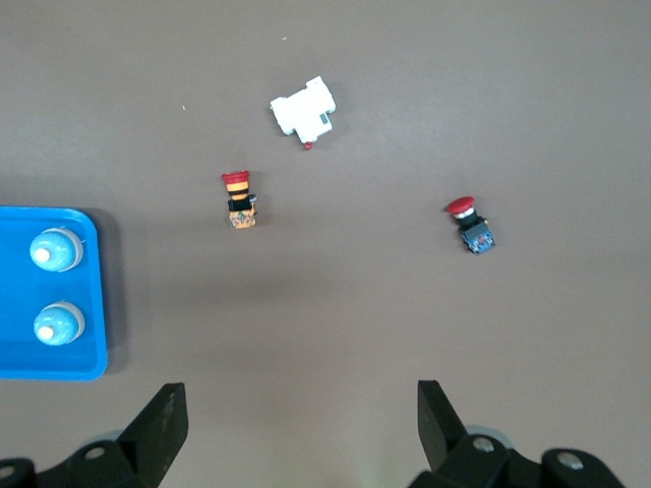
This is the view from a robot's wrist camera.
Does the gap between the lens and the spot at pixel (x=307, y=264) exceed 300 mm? yes
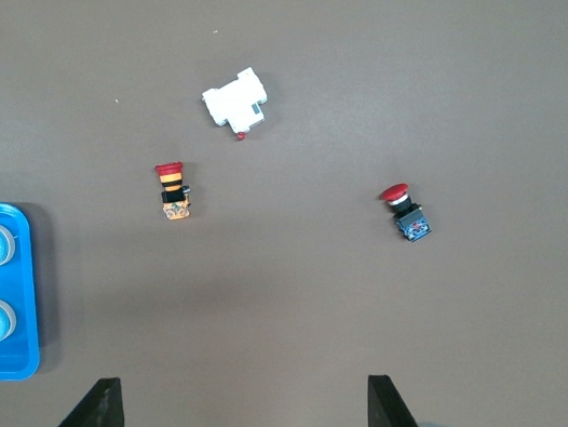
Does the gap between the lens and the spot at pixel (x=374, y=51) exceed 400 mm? yes
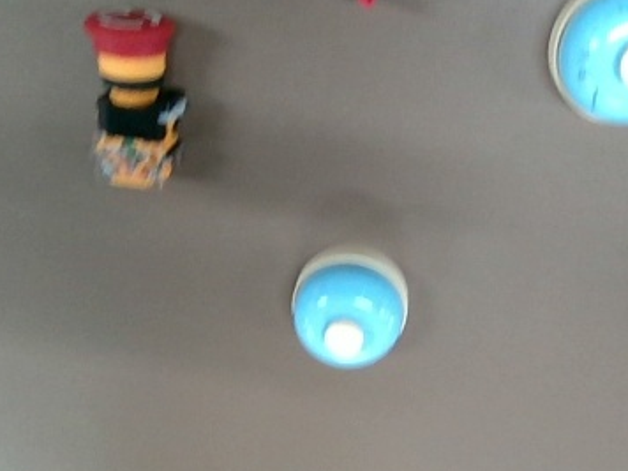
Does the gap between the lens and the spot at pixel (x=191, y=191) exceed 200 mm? yes
